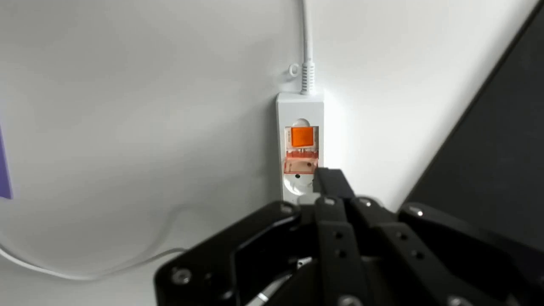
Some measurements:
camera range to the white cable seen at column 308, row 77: 29.7 centimetres.
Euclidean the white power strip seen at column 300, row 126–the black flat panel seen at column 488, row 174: 20.9 centimetres.
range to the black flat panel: 33.1 centimetres.
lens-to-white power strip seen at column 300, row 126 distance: 30.3 centimetres.
